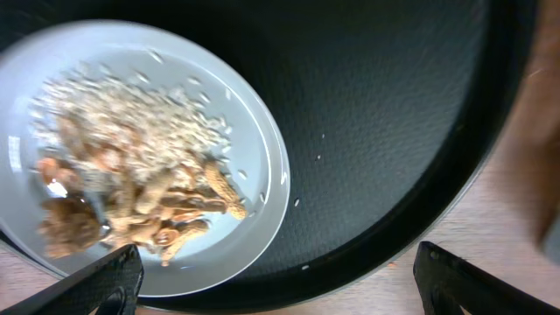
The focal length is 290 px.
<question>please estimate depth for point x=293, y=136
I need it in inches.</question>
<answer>7.6 inches from the camera.</answer>
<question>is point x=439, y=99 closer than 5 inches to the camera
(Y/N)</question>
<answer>N</answer>
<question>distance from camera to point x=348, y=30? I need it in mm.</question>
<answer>169 millimetres or so.</answer>
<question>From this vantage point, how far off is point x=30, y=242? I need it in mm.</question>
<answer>Point x=30, y=242 sits about 182 millimetres away.</answer>
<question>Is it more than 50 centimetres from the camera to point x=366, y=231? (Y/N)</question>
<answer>N</answer>
